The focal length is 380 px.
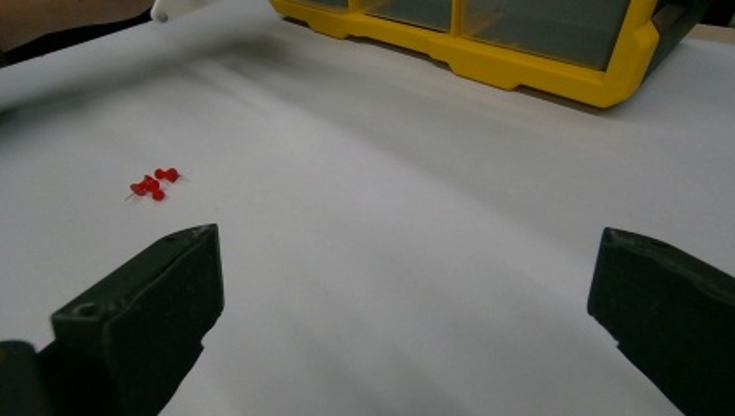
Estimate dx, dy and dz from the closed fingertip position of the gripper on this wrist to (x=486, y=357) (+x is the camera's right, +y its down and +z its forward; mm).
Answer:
(38, 53, 35)

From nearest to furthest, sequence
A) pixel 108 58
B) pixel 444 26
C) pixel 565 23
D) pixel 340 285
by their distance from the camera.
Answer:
pixel 340 285 < pixel 565 23 < pixel 444 26 < pixel 108 58

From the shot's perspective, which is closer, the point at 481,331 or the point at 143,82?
the point at 481,331

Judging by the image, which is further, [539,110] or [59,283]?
[539,110]

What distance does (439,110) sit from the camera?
0.906 ft

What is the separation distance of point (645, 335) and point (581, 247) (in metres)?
0.113

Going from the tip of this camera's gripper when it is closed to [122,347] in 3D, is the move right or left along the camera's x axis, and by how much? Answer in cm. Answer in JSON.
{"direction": "left", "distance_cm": 4.6}

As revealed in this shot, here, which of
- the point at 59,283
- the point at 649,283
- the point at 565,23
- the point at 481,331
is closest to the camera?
the point at 649,283

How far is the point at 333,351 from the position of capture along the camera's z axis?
0.518 ft

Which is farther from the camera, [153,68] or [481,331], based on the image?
[153,68]

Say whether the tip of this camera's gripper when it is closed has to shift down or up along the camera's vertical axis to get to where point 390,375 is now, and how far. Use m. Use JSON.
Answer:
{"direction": "down", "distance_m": 0.059}

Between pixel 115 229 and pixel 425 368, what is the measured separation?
0.657ft

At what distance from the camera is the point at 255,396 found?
149 mm

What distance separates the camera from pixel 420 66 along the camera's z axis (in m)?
0.328

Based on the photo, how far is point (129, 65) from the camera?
1.372 feet

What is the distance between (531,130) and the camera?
0.804 feet

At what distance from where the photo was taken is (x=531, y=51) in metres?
0.266

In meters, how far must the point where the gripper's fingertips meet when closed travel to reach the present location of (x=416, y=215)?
0.095

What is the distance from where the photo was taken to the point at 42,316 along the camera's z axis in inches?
7.46

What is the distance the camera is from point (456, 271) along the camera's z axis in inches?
6.98

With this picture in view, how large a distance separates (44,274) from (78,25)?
0.238m

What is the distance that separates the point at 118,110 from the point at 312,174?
226 mm

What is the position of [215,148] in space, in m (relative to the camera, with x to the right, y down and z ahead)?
(-0.111, -0.044, 0.277)

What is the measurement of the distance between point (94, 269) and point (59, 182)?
0.110m

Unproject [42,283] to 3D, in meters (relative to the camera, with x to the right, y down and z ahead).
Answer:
(-0.178, 0.041, 0.205)

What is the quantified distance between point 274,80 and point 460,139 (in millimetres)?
188

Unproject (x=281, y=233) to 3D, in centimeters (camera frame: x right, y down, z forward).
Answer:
(-4.7, 1.4, 20.9)
